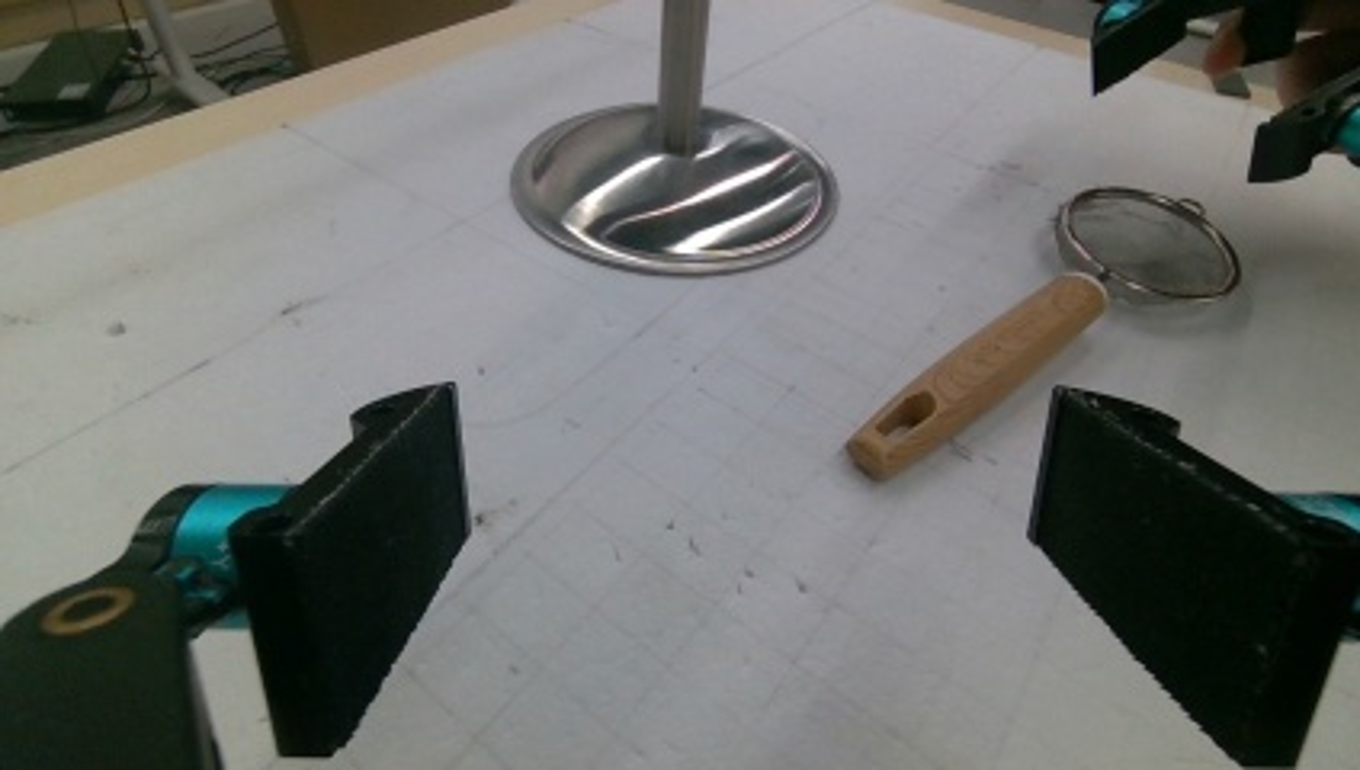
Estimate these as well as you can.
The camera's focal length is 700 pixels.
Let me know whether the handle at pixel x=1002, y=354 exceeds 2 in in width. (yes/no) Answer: No.
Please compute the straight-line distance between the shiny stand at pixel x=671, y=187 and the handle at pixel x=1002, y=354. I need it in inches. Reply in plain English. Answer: From the shiny stand at pixel x=671, y=187 to the handle at pixel x=1002, y=354 it is 6.2 in.
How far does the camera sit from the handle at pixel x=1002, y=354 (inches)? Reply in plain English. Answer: The distance from the camera to the handle at pixel x=1002, y=354 is 9.0 in.
